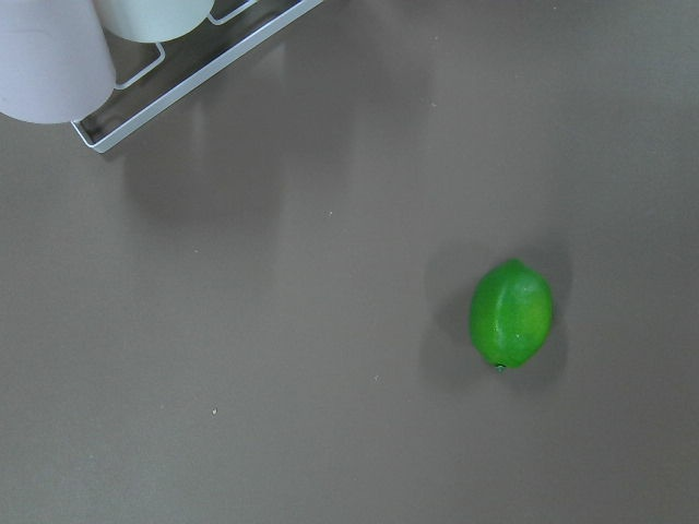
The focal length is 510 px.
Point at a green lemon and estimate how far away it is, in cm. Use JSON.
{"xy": [513, 302], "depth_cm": 32.6}
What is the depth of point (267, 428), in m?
0.363
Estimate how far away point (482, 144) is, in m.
0.375
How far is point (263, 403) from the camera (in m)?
0.364
